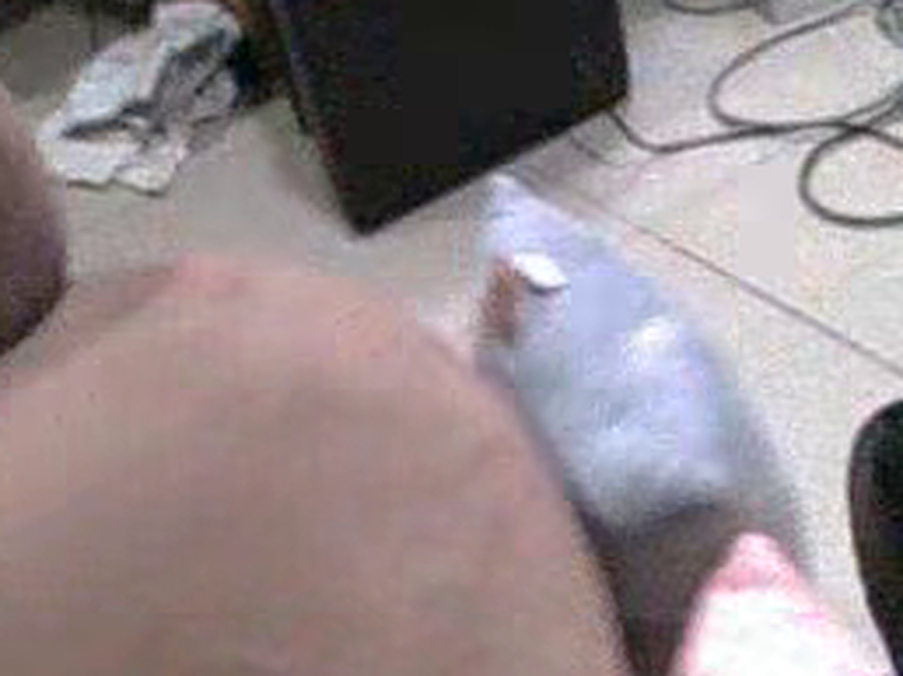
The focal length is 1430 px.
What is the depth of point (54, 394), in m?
0.832
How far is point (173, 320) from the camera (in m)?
0.866
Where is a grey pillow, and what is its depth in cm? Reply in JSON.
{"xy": [628, 401], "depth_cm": 72.0}
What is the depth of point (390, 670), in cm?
59.4
